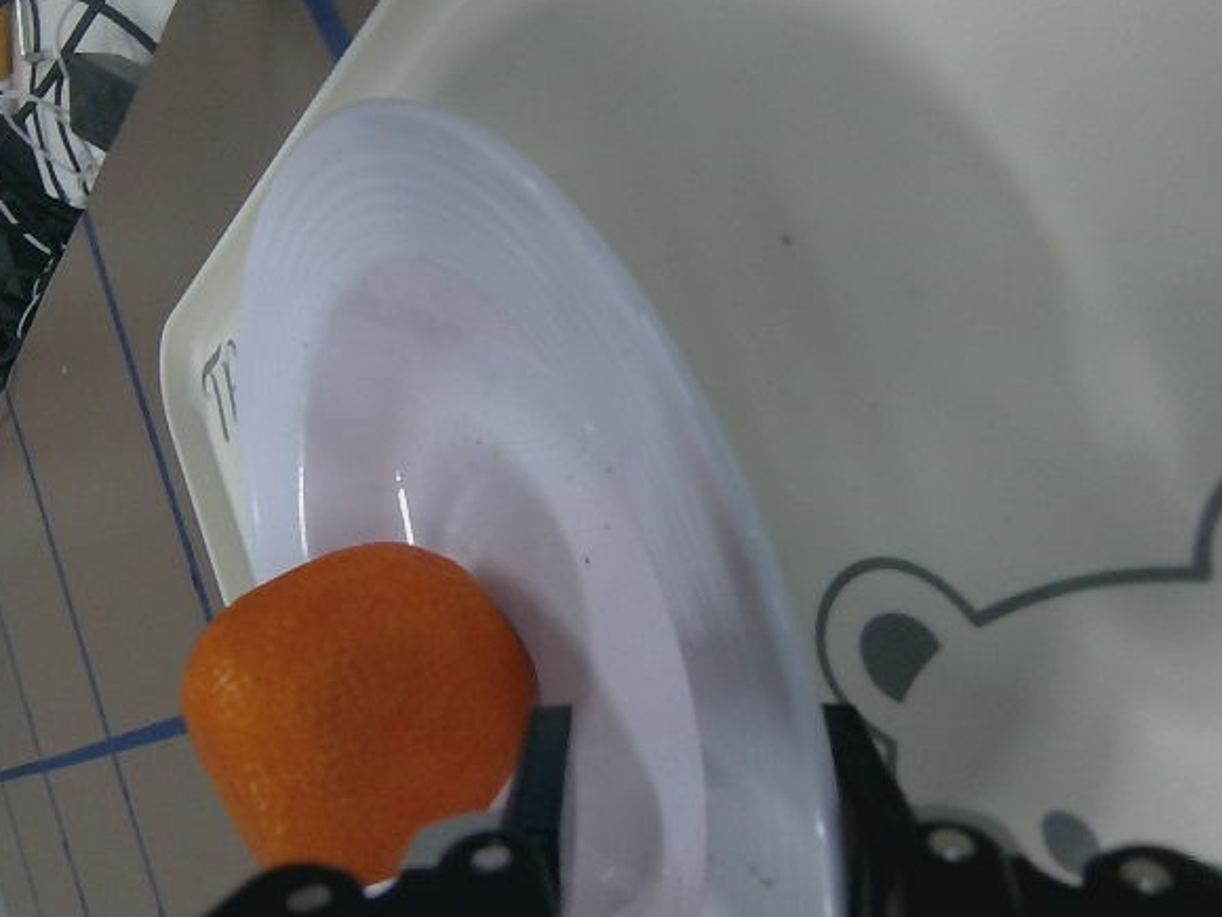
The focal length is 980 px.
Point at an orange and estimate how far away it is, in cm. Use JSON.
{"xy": [361, 694], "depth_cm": 19.3}
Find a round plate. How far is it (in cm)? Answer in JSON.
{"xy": [464, 388], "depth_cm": 20.8}
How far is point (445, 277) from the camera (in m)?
0.188
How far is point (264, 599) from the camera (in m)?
0.204
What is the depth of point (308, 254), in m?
0.210
